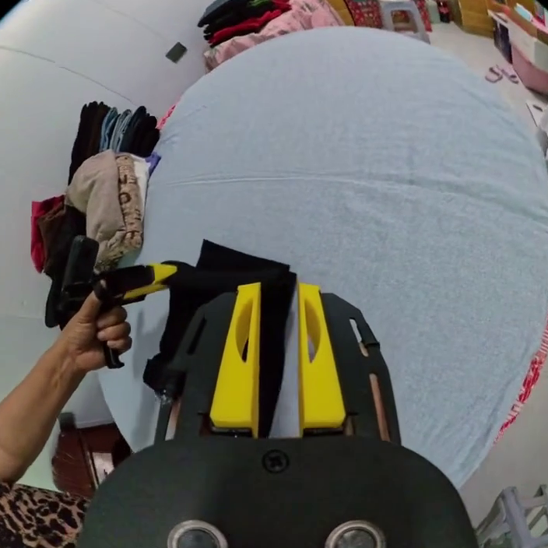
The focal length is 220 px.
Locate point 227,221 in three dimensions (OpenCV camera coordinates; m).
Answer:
(-0.089, -0.103, 0.415)

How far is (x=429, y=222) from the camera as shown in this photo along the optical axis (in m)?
0.234

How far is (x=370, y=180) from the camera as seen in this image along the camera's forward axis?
11.29 inches

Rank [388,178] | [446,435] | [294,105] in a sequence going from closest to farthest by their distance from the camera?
[446,435] → [388,178] → [294,105]

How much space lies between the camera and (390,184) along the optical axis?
27.0cm

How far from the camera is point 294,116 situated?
39.2cm

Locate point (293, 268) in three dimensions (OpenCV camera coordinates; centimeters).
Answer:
(2.9, -0.8, 32.0)

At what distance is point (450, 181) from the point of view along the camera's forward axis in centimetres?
22.6

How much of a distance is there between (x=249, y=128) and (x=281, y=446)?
0.565 metres

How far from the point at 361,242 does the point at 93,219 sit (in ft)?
2.358

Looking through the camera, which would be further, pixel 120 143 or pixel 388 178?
pixel 120 143

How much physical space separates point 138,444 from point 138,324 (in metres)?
0.393

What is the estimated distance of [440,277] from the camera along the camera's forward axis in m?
0.215

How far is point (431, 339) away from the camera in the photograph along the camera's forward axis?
206 millimetres

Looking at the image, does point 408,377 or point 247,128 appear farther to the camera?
point 247,128

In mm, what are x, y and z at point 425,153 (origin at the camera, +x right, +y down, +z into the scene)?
(216, -183, 249)

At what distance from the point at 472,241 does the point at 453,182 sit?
0.087 meters

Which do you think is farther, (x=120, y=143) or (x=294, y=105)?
(x=120, y=143)

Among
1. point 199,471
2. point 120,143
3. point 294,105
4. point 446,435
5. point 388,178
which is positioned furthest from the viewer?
point 120,143

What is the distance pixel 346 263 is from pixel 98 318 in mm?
350

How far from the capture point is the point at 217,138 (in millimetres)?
514

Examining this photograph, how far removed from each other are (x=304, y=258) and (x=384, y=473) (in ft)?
0.947

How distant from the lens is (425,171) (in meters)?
0.246
